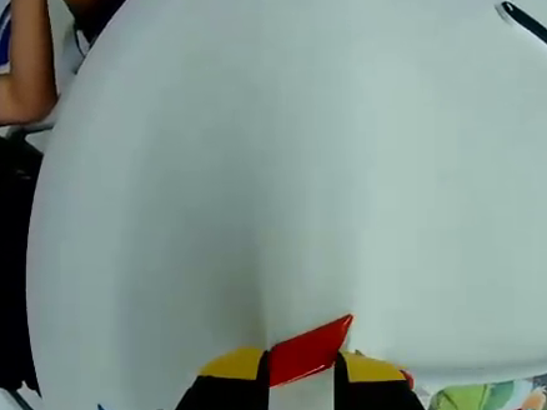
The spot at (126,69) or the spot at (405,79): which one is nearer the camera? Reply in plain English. The spot at (405,79) is in front.
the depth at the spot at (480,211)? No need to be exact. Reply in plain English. The depth is 121 millimeters.
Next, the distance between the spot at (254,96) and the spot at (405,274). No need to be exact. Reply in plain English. Roughly 130 millimeters in a straight line.
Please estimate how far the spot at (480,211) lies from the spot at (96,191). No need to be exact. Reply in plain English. The distance is about 240 millimeters.
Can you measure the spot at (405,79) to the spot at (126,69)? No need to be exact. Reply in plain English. It's about 205 millimeters.
